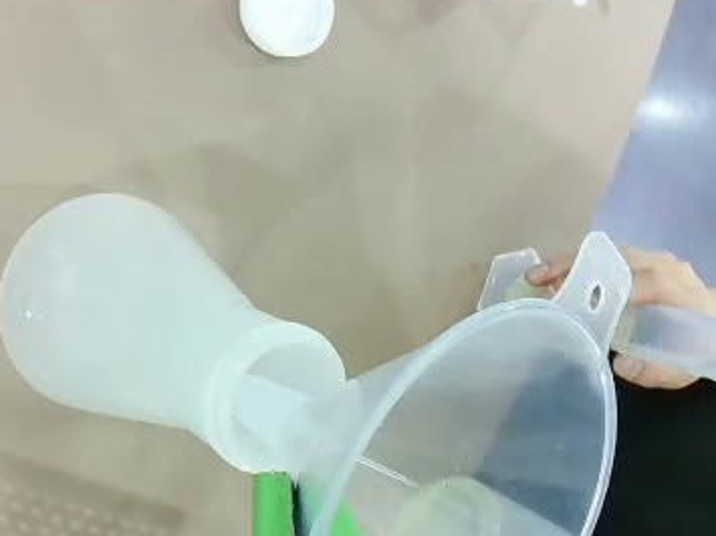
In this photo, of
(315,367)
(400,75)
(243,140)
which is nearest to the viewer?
(315,367)

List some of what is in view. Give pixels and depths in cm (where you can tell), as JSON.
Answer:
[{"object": "funnel", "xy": [476, 446], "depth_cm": 18.6}, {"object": "flask", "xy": [134, 339]}]

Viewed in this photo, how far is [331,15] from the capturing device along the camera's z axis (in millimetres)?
391

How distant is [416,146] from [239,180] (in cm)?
12.8

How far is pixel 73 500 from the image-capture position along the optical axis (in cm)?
34.6

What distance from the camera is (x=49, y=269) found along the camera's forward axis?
1.036 ft

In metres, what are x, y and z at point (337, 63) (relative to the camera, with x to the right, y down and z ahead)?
(-0.010, -0.118, 0.410)

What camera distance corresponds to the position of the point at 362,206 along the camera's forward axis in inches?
17.24

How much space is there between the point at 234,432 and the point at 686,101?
2711 millimetres

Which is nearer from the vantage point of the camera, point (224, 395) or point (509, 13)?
point (224, 395)

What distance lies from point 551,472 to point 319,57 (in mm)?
291

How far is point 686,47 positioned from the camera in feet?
8.074

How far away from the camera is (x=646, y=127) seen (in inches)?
91.41

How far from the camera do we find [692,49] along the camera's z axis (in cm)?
249.7

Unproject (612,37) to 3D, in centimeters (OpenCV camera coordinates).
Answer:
(21.9, -19.9, 58.2)

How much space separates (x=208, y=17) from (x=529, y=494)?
0.930ft

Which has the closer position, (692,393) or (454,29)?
(454,29)

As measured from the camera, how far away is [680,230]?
102.50 inches
